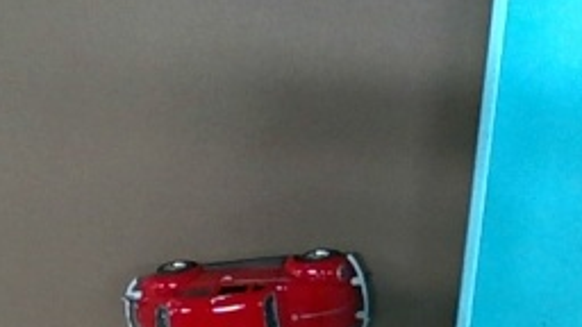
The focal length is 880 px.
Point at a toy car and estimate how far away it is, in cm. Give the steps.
Pixel: (226, 312)
Edge pixels: (127, 319), (370, 297)
Size in pixels = sqrt((370 - 127)^2 + (319 - 297)^2) = 244 px
Real size ≈ 11.6 cm
Distance = focal length * real size / size in pixels = 880 * 11.6 / 244 = 41.8 cm
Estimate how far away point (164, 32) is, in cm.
39.2
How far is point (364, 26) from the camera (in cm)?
38.8
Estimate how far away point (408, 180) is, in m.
0.409
